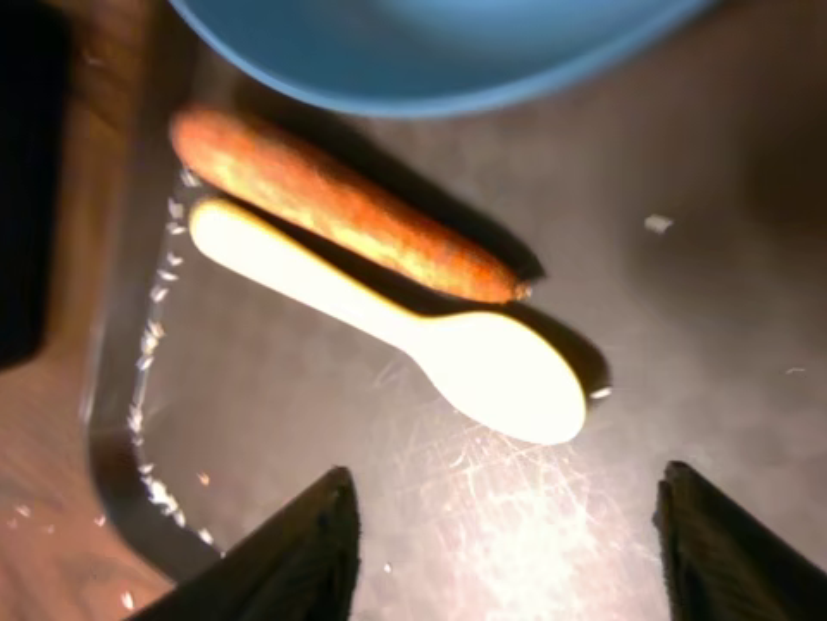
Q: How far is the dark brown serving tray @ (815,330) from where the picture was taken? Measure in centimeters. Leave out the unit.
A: 14.2
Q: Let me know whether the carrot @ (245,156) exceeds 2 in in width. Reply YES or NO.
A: NO
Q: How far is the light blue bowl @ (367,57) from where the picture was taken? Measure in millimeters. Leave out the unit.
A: 159
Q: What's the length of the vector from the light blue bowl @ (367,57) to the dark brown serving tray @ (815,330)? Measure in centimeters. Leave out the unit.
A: 14.2
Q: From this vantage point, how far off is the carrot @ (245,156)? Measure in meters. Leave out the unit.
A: 0.174
